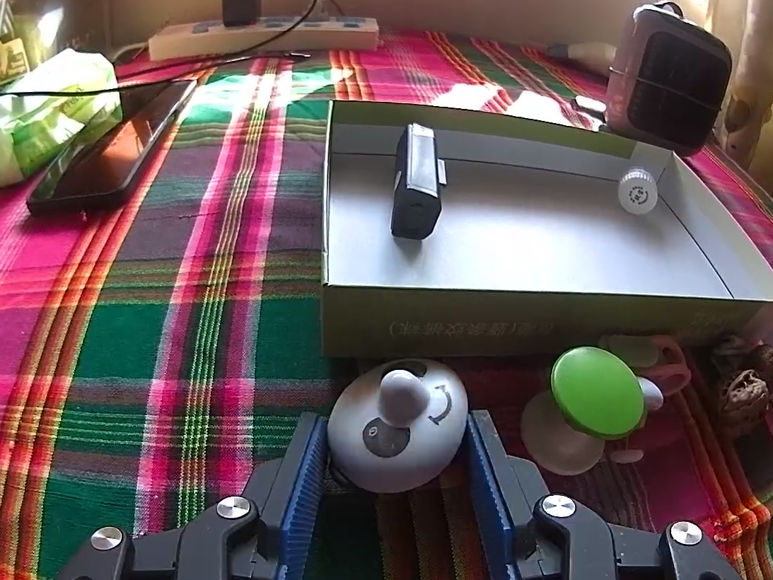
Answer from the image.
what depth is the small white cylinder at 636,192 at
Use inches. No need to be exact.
9 inches.
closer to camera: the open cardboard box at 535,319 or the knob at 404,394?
The knob is closest.
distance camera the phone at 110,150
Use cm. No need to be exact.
Looks like 23 centimeters.
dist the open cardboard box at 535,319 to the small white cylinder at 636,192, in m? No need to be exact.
The distance is about 0.16 meters.
